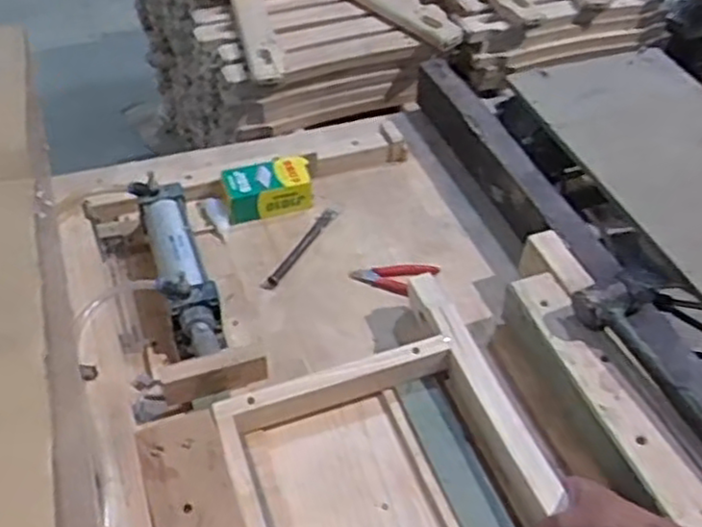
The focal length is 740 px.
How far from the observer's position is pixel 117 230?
102.9 cm

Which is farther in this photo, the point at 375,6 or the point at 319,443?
the point at 375,6

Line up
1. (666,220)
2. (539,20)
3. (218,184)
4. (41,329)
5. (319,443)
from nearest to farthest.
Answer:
1. (41,329)
2. (319,443)
3. (666,220)
4. (218,184)
5. (539,20)

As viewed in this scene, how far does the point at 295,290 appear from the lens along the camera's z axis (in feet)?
3.171

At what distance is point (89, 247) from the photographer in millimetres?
938

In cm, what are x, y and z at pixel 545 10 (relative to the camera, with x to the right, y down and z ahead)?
(39.9, -51.9, 150.7)

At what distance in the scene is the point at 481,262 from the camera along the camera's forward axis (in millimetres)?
1012

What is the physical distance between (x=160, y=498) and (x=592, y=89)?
0.802 metres

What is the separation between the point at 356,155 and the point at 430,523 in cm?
58.2

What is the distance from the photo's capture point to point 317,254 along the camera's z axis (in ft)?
3.304

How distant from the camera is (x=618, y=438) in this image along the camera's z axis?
0.749 m

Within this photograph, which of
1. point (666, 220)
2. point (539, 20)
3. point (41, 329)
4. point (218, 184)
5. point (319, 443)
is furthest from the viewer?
point (539, 20)

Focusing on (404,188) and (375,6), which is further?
(375,6)

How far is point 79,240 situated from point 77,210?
4.5 cm

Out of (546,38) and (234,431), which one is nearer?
(234,431)

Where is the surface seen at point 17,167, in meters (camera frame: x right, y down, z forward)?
(-0.386, -0.111, 0.852)

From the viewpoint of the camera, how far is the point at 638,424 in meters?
0.757

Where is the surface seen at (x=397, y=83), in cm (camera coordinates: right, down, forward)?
(9.6, -37.3, 151.9)

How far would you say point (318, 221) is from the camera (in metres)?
1.046

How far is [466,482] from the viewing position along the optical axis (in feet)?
2.525

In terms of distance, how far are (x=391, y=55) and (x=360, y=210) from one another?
518 mm

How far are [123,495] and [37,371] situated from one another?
0.139m

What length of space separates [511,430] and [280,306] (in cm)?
33.8
